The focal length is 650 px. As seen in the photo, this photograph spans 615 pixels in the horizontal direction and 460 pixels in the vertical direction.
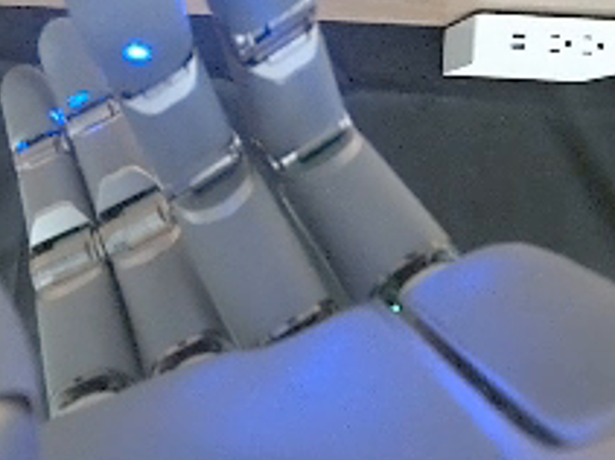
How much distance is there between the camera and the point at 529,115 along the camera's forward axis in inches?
27.43

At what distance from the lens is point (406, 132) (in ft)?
2.224

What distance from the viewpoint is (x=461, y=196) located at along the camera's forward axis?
688 millimetres

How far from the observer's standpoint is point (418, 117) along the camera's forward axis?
2.231 feet

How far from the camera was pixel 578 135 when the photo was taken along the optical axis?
702 mm

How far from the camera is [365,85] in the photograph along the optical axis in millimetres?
670

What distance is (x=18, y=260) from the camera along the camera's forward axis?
0.602 metres
